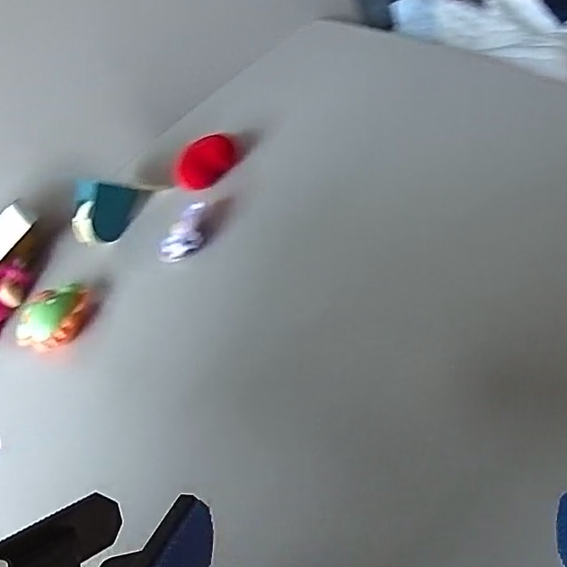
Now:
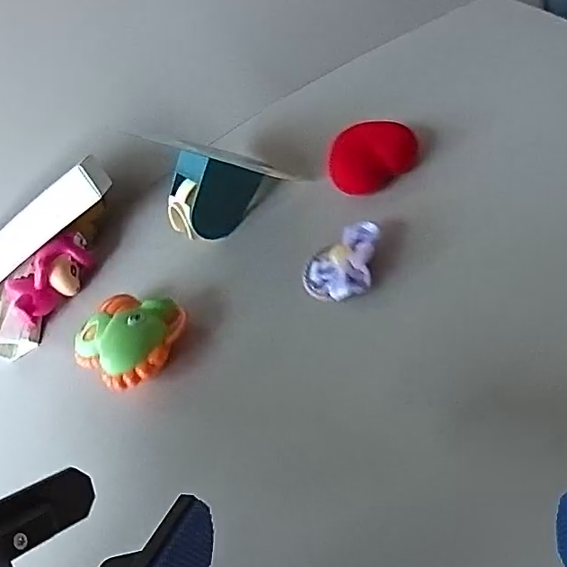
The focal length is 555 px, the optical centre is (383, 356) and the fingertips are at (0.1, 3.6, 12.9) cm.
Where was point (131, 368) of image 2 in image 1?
[53, 333]
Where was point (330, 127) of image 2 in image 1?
[182, 146]
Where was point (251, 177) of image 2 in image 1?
[129, 193]
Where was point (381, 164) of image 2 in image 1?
[210, 164]
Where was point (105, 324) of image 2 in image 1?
[35, 309]
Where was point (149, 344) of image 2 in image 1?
[63, 313]
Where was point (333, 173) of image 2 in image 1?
[182, 177]
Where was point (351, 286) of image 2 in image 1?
[186, 246]
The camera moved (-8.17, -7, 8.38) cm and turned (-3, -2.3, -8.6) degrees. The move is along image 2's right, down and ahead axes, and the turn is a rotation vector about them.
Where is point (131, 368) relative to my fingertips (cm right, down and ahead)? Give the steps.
In image 1: (53, 333)
Lens distortion: too large to triangulate
Depth ≈ 24.1 cm
Right of the camera ≈ -11.8 cm
Down from the camera ≈ 0.6 cm
Offset = (right, down, depth) − fingertips = (-11.8, 0.6, 24.1) − (0.1, 3.6, 12.9) = (-11.9, -3.0, 11.2) cm
Between the fingers? no
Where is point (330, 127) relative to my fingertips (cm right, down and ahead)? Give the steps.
In image 1: (182, 146)
Lens distortion: too large to triangulate
Depth ≈ 32.5 cm
Right of the camera ≈ -3.3 cm
Down from the camera ≈ -14.4 cm
Offset = (right, down, depth) − fingertips = (-3.3, -14.4, 32.5) − (0.1, 3.6, 12.9) = (-3.4, -18.0, 19.6) cm
Between the fingers? no
